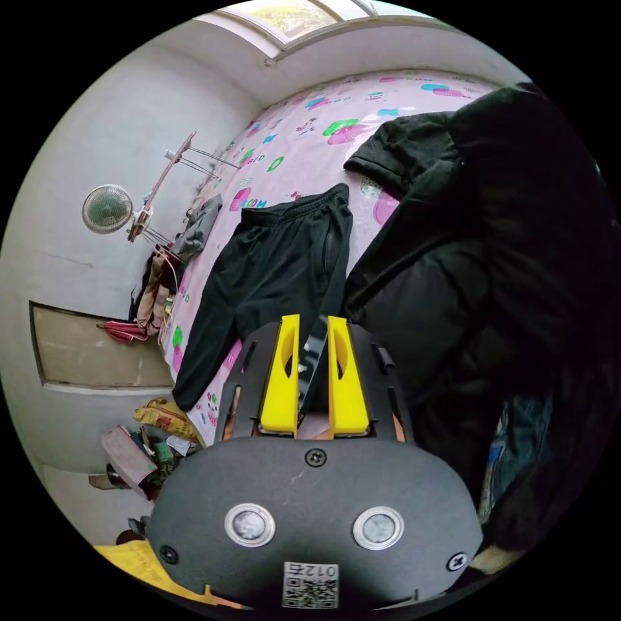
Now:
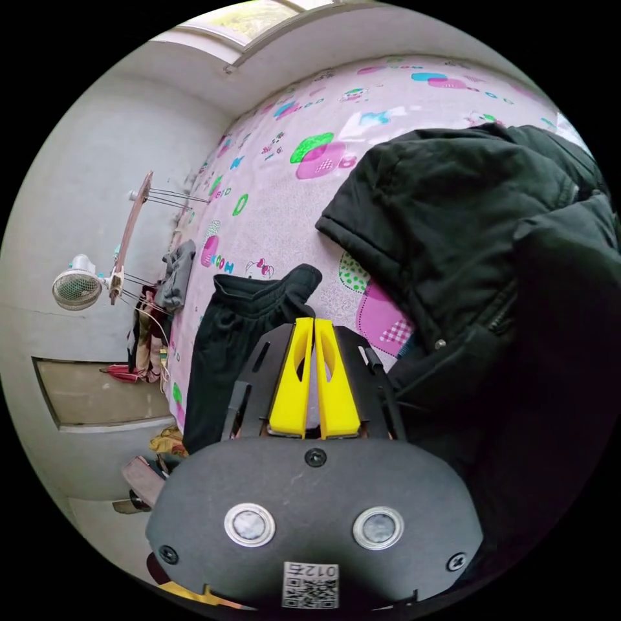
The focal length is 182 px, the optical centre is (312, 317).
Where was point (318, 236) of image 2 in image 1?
[345, 172]
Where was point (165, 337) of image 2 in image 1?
[175, 284]
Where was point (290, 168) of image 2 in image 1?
[323, 139]
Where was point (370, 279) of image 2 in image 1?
[382, 189]
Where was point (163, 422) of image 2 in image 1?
[152, 392]
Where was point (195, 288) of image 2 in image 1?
[219, 230]
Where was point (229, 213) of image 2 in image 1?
[263, 171]
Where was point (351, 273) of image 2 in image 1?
[369, 187]
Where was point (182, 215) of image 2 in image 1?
[206, 184]
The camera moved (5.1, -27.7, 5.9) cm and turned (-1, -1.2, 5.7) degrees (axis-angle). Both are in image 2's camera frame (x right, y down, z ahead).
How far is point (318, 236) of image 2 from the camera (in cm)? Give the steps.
Same point in image 1: (345, 172)
Lens distortion: too large to triangulate
Estimated depth: about 37.7 cm
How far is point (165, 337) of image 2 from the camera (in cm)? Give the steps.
Same point in image 1: (175, 284)
Lens distortion: too large to triangulate
Estimated depth: about 95.7 cm
